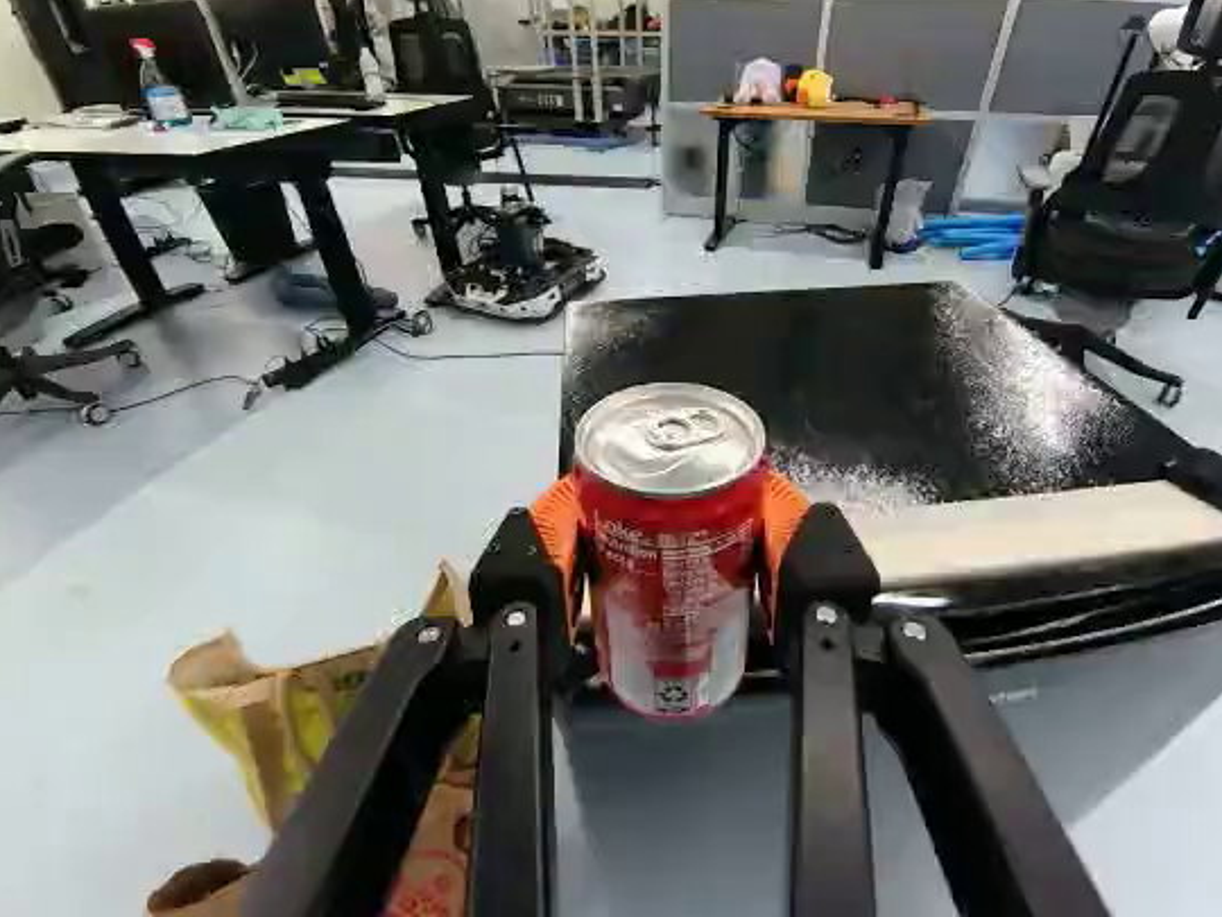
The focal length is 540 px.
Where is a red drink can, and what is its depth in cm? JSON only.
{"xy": [673, 589], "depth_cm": 16.2}
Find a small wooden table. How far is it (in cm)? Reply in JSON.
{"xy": [818, 114], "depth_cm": 242.9}
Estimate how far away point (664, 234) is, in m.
3.219
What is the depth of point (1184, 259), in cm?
159.9
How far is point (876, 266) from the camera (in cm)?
280.3
